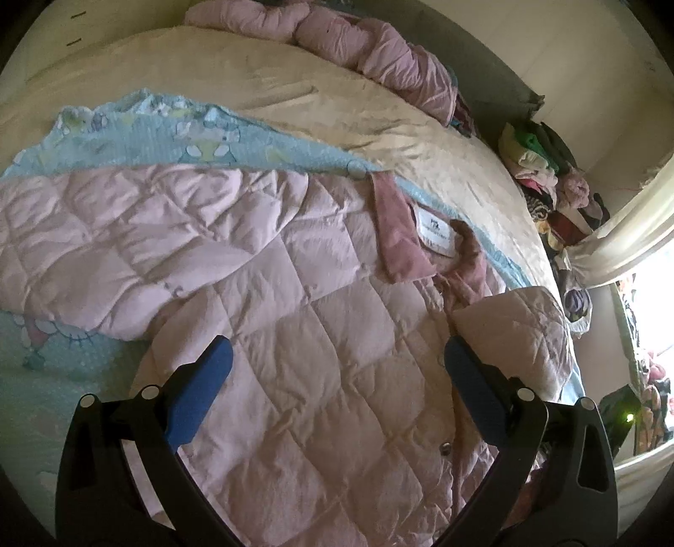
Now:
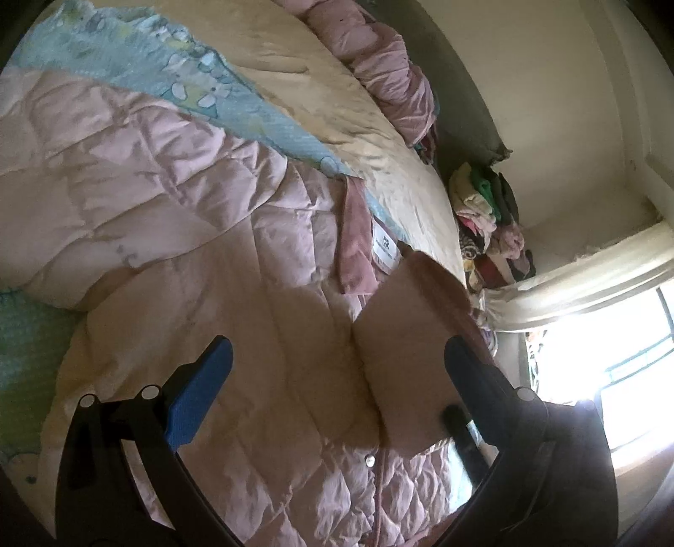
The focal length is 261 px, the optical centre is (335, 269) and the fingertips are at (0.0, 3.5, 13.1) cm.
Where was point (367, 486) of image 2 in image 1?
[442, 477]
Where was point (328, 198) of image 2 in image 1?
[356, 198]
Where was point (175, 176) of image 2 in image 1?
[203, 220]
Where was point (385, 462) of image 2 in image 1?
[464, 450]
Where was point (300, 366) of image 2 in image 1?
[356, 361]
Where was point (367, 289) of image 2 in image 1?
[420, 274]
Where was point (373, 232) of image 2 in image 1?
[415, 217]
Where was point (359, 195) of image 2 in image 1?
[388, 187]
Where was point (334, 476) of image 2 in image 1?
[398, 468]
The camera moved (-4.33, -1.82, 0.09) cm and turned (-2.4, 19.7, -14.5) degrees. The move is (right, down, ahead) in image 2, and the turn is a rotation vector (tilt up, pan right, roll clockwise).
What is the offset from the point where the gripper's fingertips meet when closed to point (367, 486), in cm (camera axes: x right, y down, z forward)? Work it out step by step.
Match in image 1: (442, 477)
Lens distortion: too large to triangulate
Depth by eye: about 18.7 cm
Right of the camera: about 3.1 cm
Down from the camera: about 21.3 cm
From the fingertips = (right, down, depth) - fingertips = (3.1, 21.3, 18.7) - (0.0, 3.5, 13.1) = (3.1, 17.8, 5.6) cm
Would closing now pinch that exact spot? no
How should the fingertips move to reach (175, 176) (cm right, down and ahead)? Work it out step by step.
Match in image 1: (203, 220)
Lens distortion: too large to triangulate
Depth by eye: about 14.5 cm
Right of the camera: about -11.0 cm
Down from the camera: about -6.4 cm
From the fingertips = (right, down, depth) - fingertips = (-11.0, -6.4, 14.5) - (0.0, 3.5, 13.1) = (-11.0, -9.9, 1.4) cm
Would closing now pinch that exact spot? no
